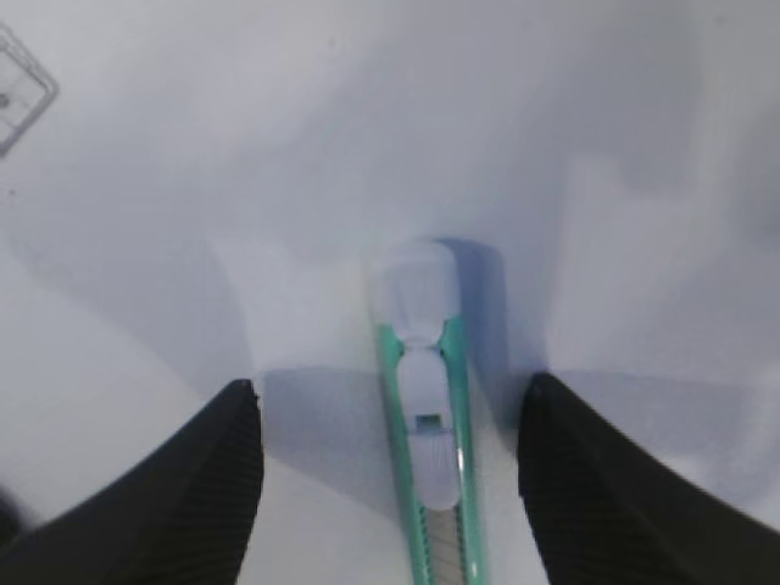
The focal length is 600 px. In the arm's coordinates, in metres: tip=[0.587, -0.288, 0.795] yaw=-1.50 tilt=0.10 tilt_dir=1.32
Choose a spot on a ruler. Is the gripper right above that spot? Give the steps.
Ruler: at (18, 92)
Spot straight below the gripper: (386, 394)
Gap right in the picture: about -0.067 m
Gap up in the picture: about 0.058 m
Picture right, in the arm's axes = (cos(yaw), sin(yaw)) = (cos(-1.50), sin(-1.50)) = (0.071, -0.997)
Picture up, in the arm's axes = (-sin(yaw), cos(yaw)) = (0.997, 0.071)
Move = gap right * picture right + gap up * picture up = -0.067 * (0.071, -0.997) + 0.058 * (0.997, 0.071) = (0.053, 0.071) m
New position = tip + move = (0.587, -0.288) + (0.053, 0.071) = (0.640, -0.217) m
Length of the move = sqrt(0.053^2 + 0.071^2) = 0.089 m
Lined up (within 0.02 m)? 0.089 >= 0.02, so no
